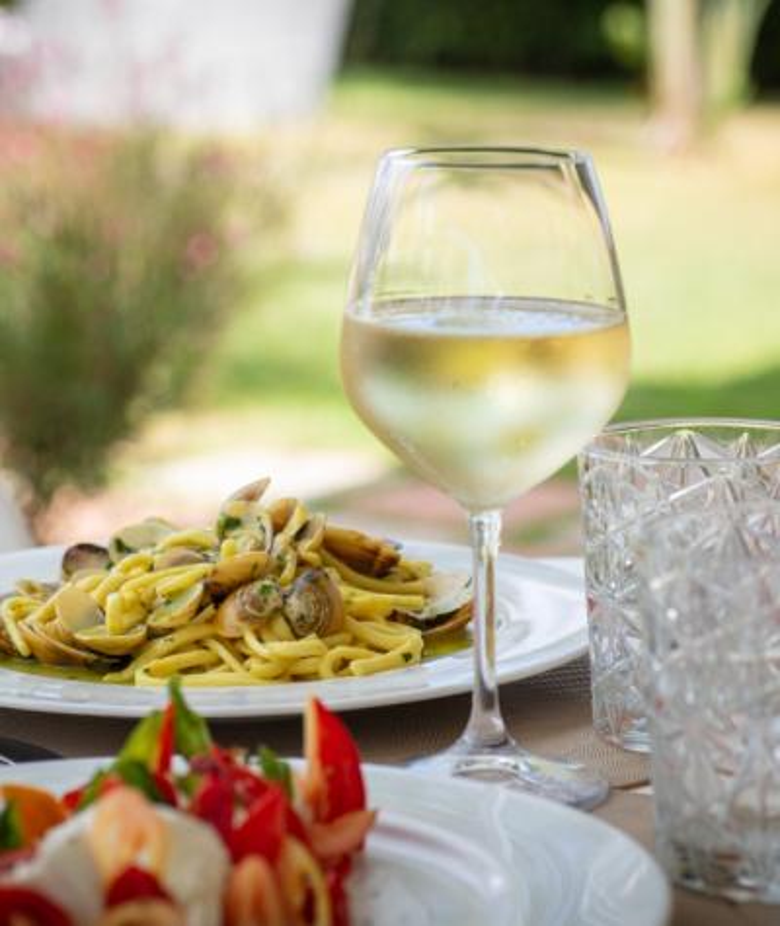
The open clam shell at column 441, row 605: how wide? roughly 2.3cm
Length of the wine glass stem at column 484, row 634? About 8.2cm.
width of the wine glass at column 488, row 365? Best guess: 9.7cm.
